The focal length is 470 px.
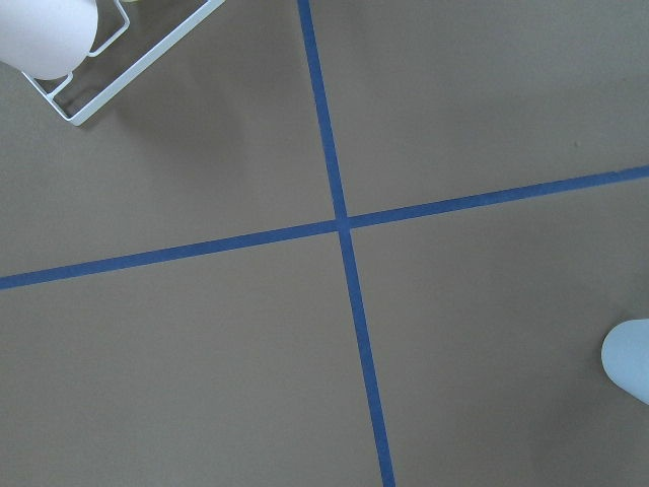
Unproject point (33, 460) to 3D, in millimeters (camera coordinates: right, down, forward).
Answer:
(-238, 175, 384)

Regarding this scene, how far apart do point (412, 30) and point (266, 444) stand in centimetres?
36.6

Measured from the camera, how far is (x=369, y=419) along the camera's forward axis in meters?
0.385

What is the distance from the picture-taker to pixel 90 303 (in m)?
0.389

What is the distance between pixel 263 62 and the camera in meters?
0.399

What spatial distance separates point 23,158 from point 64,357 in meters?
0.170

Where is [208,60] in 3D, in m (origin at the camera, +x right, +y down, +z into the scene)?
(-0.099, -0.157, 0.399)

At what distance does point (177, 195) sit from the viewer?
393 mm

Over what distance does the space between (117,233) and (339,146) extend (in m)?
0.199

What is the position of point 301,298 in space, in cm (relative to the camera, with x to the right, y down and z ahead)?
(-1.9, 4.3, 38.9)

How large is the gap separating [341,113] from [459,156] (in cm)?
10.6

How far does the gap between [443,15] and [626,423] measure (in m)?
0.372

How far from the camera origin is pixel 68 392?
15.19 inches

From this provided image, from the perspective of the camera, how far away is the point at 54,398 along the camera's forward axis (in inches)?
15.19

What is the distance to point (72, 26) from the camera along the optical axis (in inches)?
11.70

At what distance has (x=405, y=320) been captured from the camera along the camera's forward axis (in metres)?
0.389

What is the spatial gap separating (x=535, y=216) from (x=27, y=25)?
0.385m

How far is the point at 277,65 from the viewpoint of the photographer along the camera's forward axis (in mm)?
399
